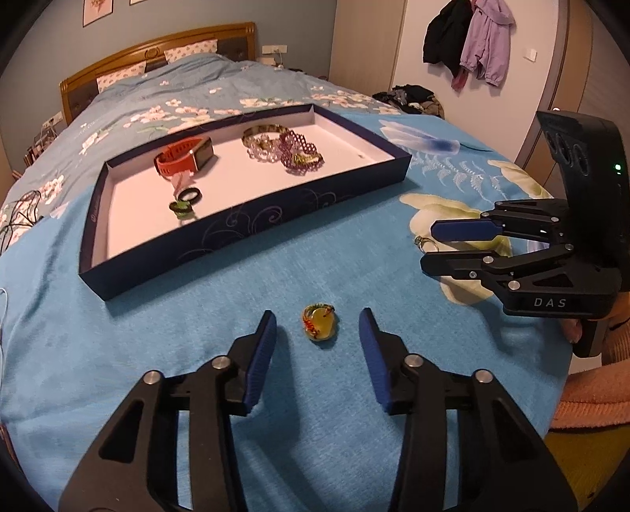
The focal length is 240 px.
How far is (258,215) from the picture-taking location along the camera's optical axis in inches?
6.33

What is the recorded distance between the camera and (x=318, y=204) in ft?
0.625

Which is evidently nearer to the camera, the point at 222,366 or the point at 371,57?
the point at 222,366

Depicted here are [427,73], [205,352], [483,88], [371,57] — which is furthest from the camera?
[371,57]

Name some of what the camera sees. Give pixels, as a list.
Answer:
- yellow ring (320, 325)

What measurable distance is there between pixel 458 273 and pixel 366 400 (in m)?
0.095

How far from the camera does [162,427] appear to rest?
0.151 ft

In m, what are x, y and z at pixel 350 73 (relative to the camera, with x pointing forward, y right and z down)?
(1.904, 0.327, -1.791)

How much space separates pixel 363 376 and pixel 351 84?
258.1 centimetres

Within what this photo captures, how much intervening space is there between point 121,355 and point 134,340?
0.014m

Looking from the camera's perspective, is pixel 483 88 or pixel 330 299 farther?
pixel 483 88

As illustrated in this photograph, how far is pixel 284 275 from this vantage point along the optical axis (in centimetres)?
15.3

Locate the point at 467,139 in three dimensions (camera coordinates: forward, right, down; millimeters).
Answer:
(392, 311, -237)

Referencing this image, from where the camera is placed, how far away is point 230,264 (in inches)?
6.06

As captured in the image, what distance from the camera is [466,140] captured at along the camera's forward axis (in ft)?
1.272

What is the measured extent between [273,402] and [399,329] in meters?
0.082

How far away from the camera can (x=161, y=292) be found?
0.437 ft

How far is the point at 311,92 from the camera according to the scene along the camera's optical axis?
0.837m
